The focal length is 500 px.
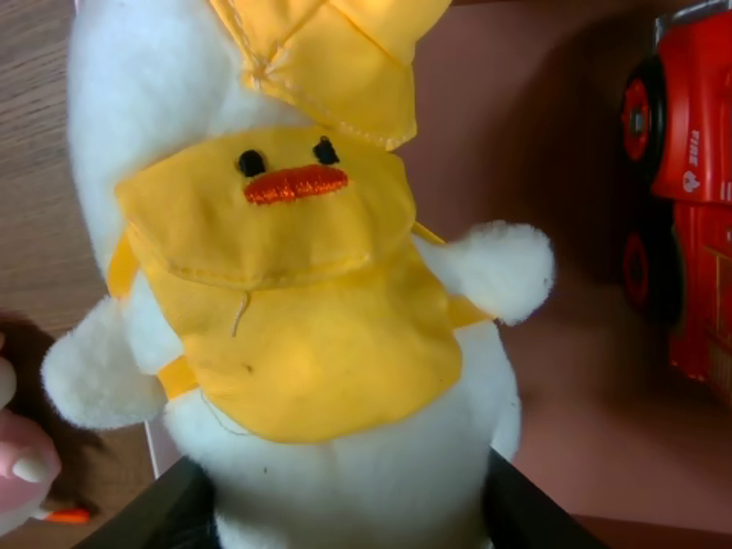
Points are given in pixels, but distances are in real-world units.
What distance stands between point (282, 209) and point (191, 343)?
23mm

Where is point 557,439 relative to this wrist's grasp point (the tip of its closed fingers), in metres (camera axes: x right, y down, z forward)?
(0.075, 0.029, 0.095)

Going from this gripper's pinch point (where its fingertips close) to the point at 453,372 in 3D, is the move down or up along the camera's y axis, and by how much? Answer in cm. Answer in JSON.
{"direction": "up", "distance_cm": 2.0}

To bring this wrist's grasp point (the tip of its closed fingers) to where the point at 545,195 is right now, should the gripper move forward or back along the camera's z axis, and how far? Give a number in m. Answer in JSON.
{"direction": "forward", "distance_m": 0.073}

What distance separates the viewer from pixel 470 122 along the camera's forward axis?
0.167m

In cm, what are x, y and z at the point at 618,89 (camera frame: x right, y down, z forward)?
(7.9, -5.8, 15.6)

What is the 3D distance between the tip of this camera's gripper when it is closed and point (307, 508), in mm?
23

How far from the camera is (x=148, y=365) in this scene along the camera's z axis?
0.261 feet

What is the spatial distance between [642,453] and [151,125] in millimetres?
195

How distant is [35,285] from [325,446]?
215mm

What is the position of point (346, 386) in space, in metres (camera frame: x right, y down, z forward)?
(-0.003, 0.016, 0.069)

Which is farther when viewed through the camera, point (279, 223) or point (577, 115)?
point (577, 115)

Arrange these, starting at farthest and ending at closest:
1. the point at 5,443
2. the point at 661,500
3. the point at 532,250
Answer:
1. the point at 5,443
2. the point at 661,500
3. the point at 532,250

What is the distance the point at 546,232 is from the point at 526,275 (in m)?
0.091

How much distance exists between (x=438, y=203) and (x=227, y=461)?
0.125m

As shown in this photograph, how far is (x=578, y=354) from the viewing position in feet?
0.590

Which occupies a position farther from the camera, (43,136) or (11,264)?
(11,264)

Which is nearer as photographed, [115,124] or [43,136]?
[115,124]

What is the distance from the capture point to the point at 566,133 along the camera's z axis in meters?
0.162

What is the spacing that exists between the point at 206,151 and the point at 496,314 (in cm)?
5.5

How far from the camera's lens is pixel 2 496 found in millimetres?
219

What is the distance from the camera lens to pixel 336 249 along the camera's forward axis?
69 mm

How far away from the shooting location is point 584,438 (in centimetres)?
18.7

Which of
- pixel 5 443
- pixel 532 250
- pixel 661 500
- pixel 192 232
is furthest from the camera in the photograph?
pixel 5 443

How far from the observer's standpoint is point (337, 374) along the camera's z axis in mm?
69

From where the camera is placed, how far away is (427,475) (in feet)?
0.245

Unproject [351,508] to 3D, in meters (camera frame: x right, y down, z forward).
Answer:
(-0.002, 0.034, 0.073)
